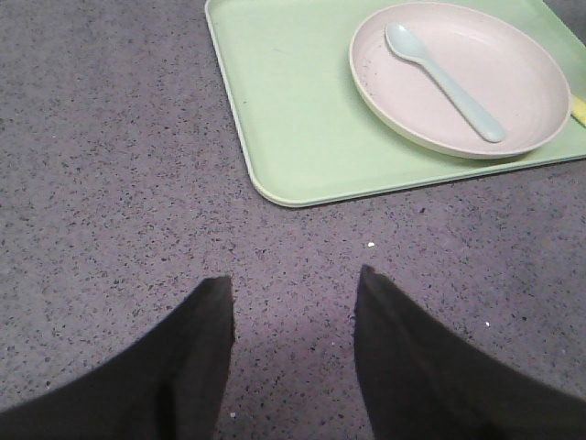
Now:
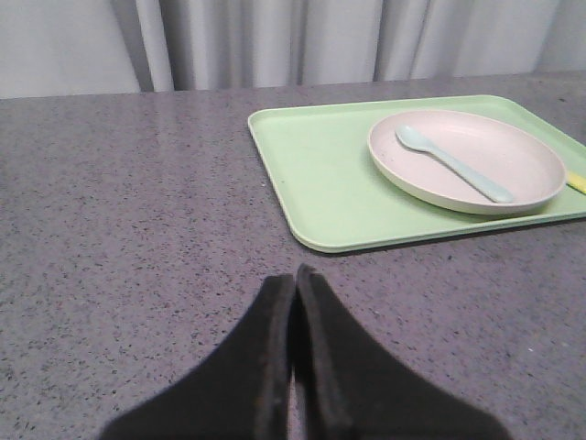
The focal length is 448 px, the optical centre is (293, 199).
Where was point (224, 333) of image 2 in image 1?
[168, 309]
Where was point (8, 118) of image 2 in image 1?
out of view
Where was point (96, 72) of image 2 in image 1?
out of view
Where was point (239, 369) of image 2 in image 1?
on the gripper
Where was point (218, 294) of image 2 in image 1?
[163, 260]
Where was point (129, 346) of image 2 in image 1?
[63, 326]
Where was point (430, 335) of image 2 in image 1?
hidden
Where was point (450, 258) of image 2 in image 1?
[423, 210]
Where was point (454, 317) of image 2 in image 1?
[417, 288]
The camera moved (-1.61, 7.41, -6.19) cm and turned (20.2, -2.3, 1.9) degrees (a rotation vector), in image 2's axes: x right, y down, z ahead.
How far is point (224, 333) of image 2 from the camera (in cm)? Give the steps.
In image 1: (168, 309)
Lens distortion: small
Without the rotation = (168, 309) rotated by (-20.2, 2.3, -1.9) degrees = (175, 503)
Shift in y = 503 - 333 = 170 px
Pixels from centre = 503 - 199 = 304 px
Depth = (focal length * move down - pixels from centre * move ahead) / shift = (448 * 7.41 - 304 * (-6.19)) / 170 = (3319.68 - (-1881.76)) / 170 = 5201.44 / 170 = 30.6 cm
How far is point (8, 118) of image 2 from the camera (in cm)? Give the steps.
In image 1: out of view, so can't triangulate
Depth: about 53.6 cm
